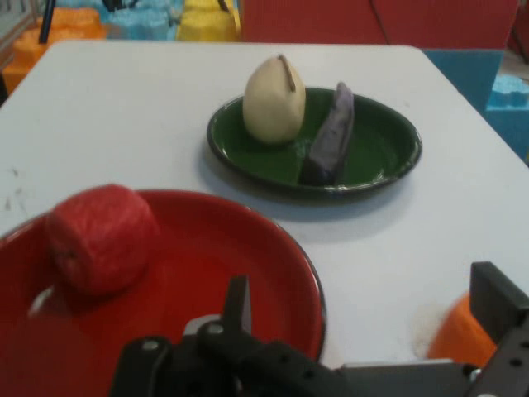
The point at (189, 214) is 24 mm above the work surface.
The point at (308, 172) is 30 mm above the work surface.
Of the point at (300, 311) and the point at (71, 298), the point at (300, 311) is higher.
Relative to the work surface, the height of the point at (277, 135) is 22 mm.
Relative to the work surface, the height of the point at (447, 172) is 0 mm.
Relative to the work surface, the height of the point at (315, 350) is 30 mm.
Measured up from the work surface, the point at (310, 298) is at 32 mm.
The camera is 282 mm above the work surface.
